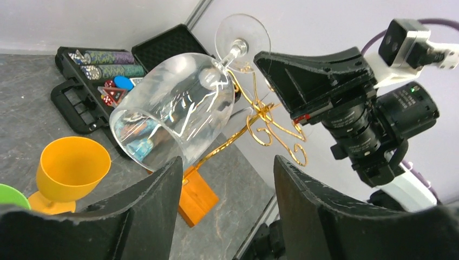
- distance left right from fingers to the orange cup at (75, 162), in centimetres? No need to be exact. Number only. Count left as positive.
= 25
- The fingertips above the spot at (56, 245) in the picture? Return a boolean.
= true
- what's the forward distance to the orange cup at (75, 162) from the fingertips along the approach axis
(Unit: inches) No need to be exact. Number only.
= 5
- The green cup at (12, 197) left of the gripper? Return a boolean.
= true
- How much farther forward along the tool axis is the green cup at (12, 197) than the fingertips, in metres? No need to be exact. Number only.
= 0.03
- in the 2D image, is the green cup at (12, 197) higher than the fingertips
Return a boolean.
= false
